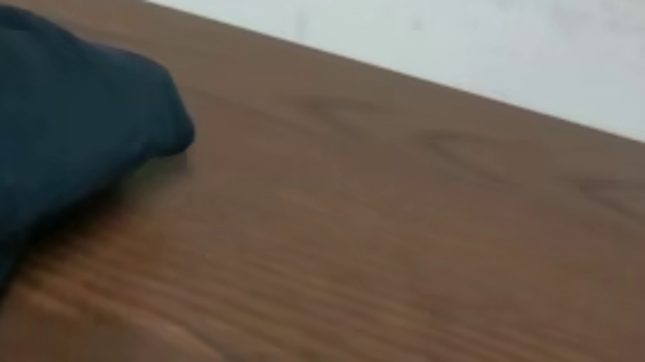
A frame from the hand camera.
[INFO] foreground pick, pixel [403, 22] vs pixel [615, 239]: pixel [615, 239]
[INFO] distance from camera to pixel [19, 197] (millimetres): 298
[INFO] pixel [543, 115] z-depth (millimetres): 617
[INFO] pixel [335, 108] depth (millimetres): 536
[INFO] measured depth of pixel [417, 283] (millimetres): 398
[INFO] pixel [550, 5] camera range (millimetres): 573
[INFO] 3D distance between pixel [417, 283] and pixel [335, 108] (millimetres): 178
